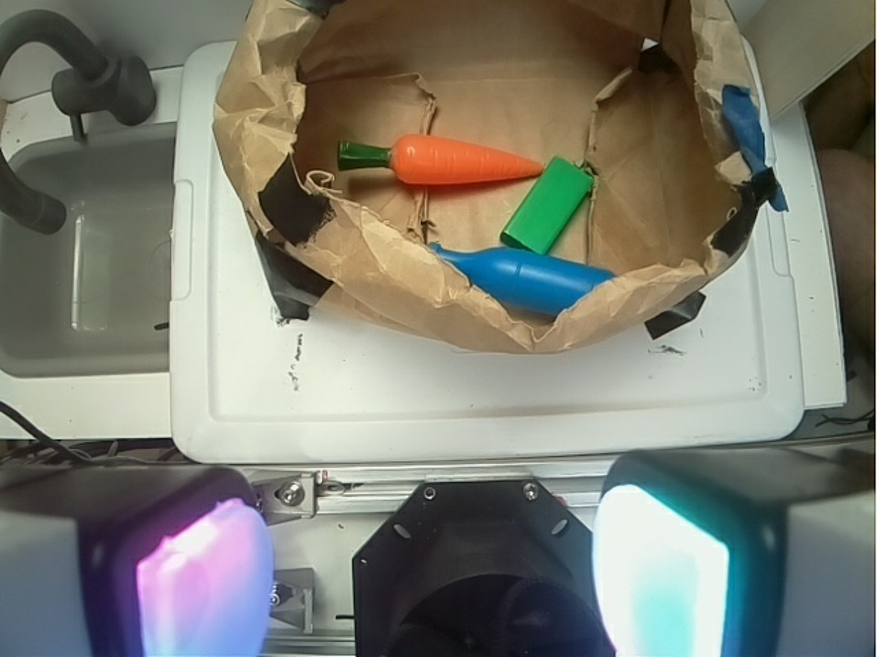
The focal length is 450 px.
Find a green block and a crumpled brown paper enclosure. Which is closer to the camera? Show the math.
Green block: pixel (547, 204), depth ≈ 27.5 cm
Crumpled brown paper enclosure: pixel (399, 281), depth ≈ 17.1 cm
Compare the depths: 17.1 < 27.5
Closer to the camera: crumpled brown paper enclosure
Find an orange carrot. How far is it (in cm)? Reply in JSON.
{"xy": [459, 160], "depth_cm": 27.1}
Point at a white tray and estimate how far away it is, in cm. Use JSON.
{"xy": [466, 397], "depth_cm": 28.9}
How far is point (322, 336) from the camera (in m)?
0.297
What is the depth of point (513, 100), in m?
0.299
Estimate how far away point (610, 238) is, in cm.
28.5
